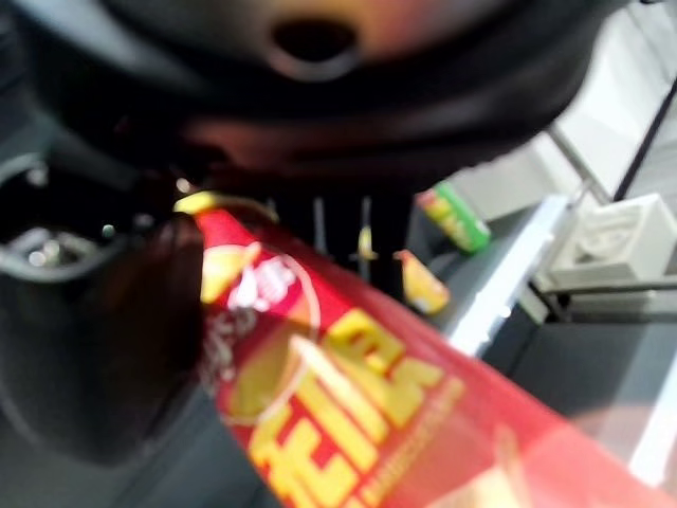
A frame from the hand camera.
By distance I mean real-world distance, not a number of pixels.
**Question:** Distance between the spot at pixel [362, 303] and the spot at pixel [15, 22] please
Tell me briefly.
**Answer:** About 6.9 cm apart.

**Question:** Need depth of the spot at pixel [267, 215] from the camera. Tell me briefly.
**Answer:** 9.2 cm.

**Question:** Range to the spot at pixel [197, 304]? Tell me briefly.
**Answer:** 7.2 cm from the camera.

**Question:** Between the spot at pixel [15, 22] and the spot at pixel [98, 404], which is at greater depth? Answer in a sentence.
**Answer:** The spot at pixel [98, 404] is more distant.

